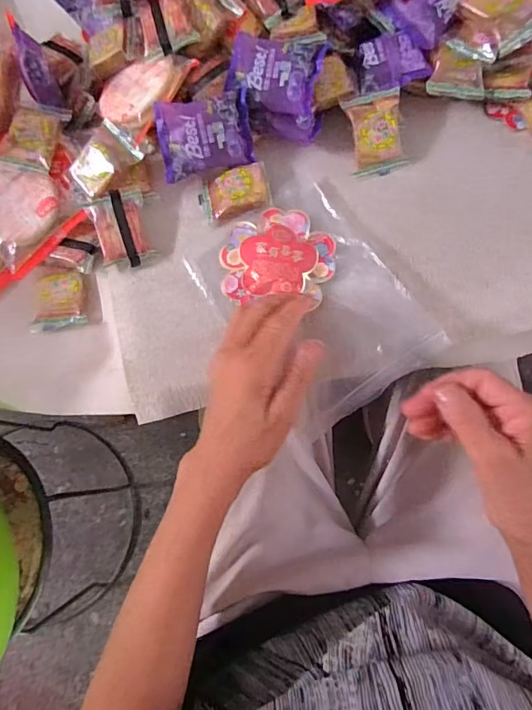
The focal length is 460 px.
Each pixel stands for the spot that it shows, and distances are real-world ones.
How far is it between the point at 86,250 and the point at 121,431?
0.521 metres

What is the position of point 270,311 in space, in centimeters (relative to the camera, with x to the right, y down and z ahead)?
(0.4, -3.2, 33.5)

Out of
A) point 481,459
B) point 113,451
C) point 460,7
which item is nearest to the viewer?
point 481,459

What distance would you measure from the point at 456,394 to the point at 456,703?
0.206m

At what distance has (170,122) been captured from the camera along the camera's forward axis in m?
0.388

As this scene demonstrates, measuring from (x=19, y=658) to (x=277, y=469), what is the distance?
2.180ft

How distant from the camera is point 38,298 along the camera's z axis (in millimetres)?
415

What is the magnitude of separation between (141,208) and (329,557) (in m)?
0.352

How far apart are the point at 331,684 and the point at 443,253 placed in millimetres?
348

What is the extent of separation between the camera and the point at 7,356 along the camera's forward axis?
0.416 meters

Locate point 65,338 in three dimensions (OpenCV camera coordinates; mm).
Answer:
(-181, -15, 413)

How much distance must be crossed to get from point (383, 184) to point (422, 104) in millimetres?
87

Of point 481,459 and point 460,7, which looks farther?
point 460,7

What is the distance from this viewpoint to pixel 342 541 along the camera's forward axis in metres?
0.446

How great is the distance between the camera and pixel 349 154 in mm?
427

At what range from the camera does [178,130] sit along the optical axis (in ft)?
1.281

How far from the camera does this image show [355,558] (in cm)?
40.0

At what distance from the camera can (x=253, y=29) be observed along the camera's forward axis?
1.343ft

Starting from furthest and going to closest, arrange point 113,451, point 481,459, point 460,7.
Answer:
point 113,451 > point 460,7 > point 481,459

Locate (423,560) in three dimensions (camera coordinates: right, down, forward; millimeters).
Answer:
(134, 175, 391)

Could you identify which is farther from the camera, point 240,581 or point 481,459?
point 240,581

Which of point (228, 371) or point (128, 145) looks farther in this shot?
point (128, 145)

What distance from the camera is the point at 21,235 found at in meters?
0.409
